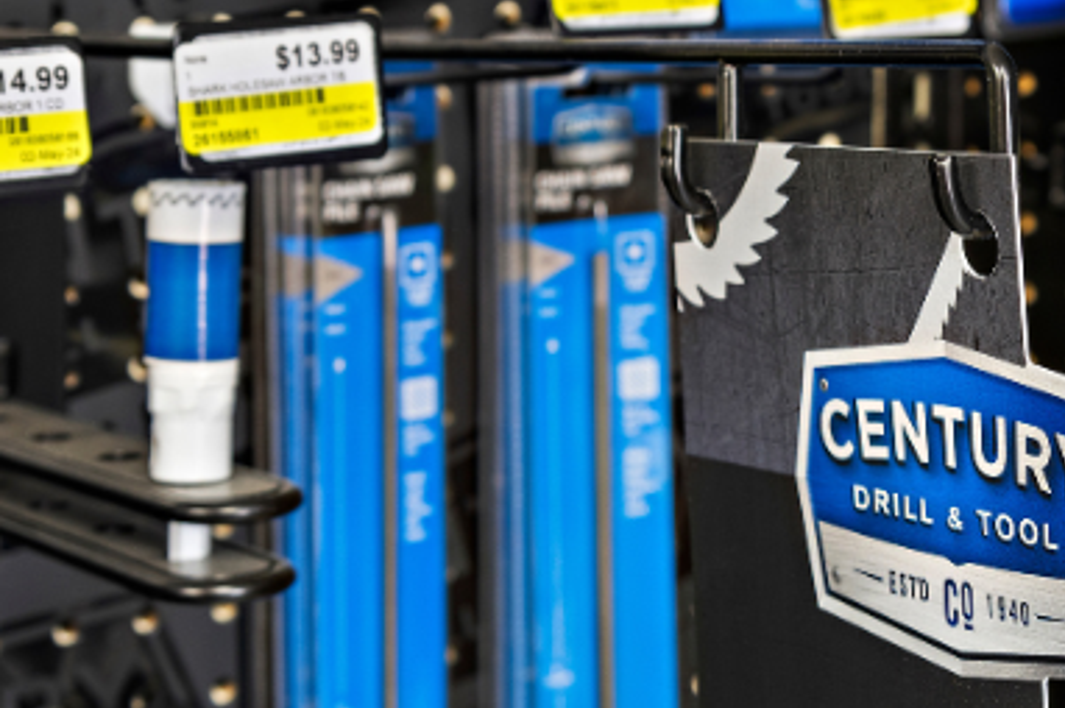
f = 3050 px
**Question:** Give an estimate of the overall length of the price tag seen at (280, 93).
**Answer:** Around 1.9 inches long.

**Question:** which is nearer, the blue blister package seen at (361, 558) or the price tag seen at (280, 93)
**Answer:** The closer one is the price tag.

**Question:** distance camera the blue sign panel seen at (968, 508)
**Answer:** About 23.6 inches.

